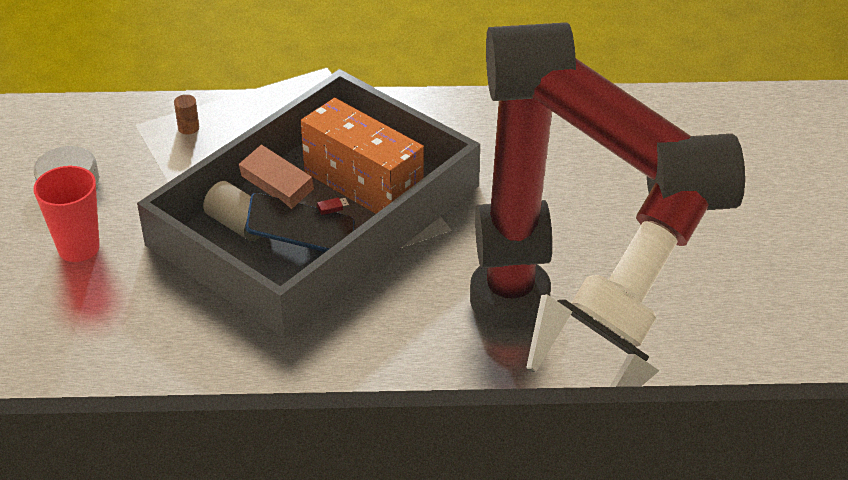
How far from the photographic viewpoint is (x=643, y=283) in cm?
145.3

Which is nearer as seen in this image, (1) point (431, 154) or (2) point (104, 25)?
(1) point (431, 154)

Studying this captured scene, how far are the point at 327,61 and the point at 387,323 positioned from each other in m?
1.609

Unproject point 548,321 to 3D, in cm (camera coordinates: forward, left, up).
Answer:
(143.7, -12.3, -8.1)

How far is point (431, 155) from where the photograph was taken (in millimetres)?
2023

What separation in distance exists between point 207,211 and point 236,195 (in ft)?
0.162

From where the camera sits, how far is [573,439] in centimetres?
141.6

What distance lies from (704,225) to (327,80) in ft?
1.850

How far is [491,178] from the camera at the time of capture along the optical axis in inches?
79.43

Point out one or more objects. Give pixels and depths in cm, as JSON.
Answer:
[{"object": "cup", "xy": [70, 211], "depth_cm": 182.8}, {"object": "cylinder", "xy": [229, 208], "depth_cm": 190.3}]

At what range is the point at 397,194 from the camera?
1.924m

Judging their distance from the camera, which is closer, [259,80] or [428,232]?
[428,232]

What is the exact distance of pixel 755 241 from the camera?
6.301ft

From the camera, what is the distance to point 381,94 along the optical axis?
2.036 metres

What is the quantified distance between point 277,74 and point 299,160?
1.288m

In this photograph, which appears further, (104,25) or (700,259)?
(104,25)

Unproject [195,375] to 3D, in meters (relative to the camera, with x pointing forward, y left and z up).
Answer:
(1.752, 0.275, -0.163)

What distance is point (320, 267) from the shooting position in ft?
5.858
